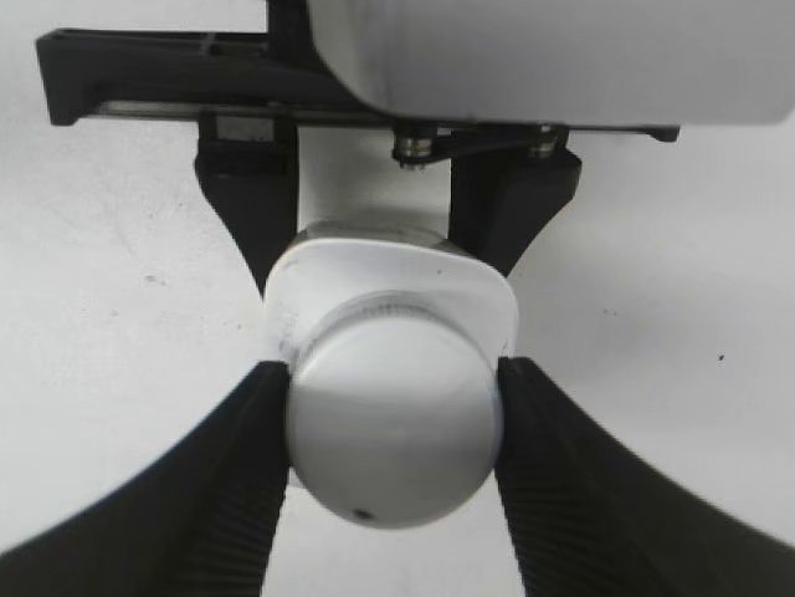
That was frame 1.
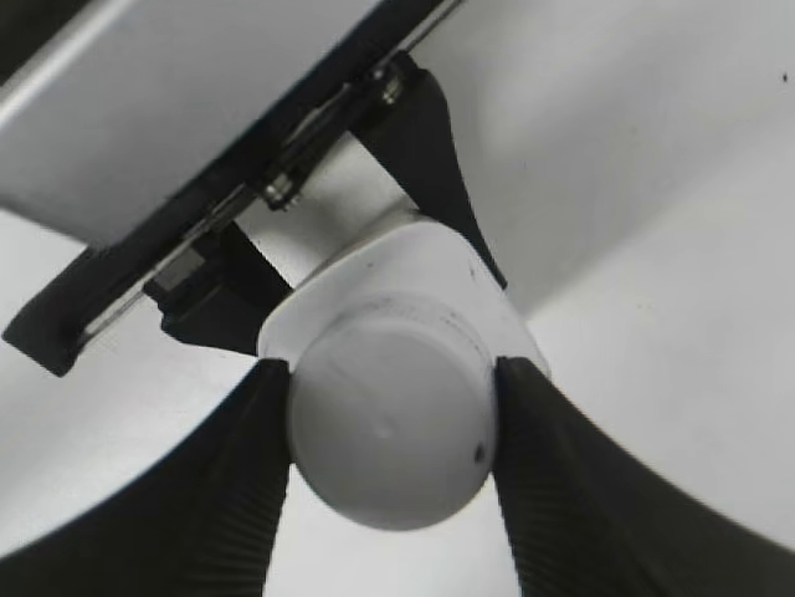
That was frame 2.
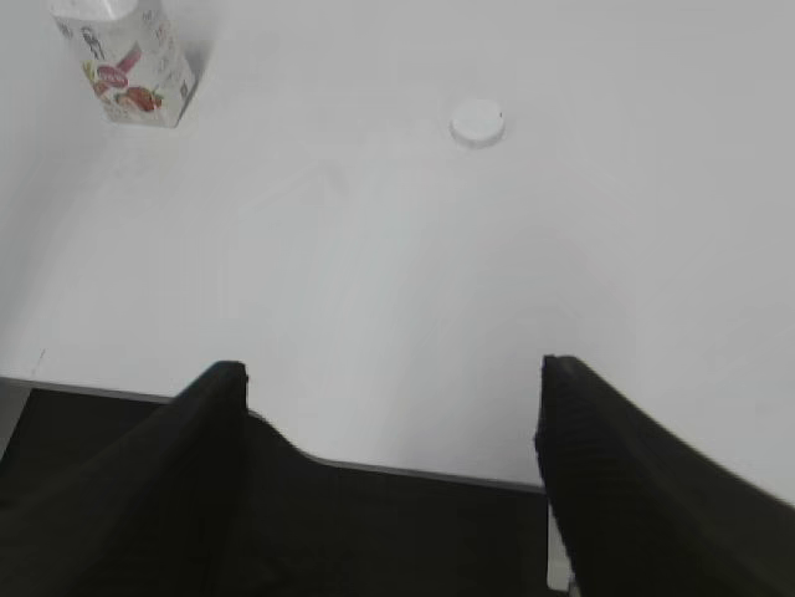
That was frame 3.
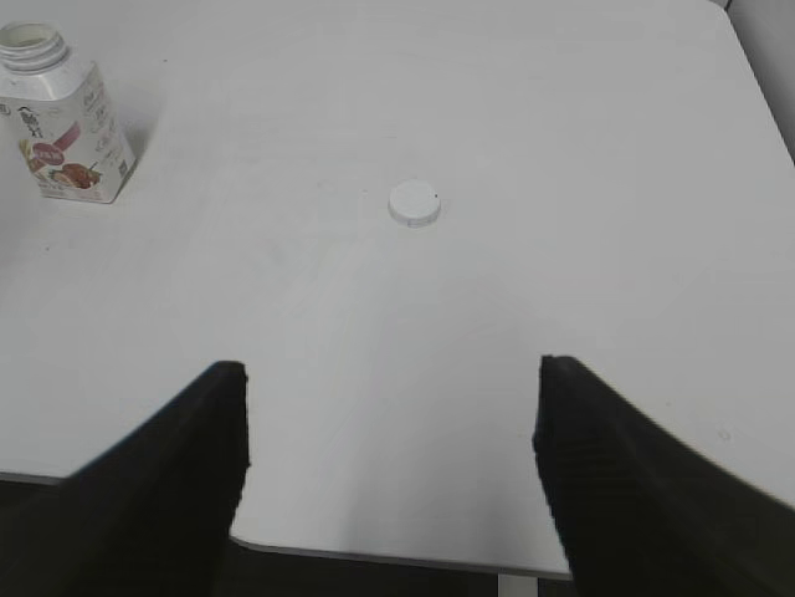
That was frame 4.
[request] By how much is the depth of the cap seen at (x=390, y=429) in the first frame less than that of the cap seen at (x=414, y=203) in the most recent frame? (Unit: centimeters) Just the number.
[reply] 36.4
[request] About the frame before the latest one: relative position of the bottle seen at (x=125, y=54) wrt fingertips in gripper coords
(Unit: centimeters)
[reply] 17.2 to the left, 3.8 up, 33.9 forward
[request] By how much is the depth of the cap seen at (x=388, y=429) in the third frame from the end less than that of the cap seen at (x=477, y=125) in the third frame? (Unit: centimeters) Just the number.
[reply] 34.3
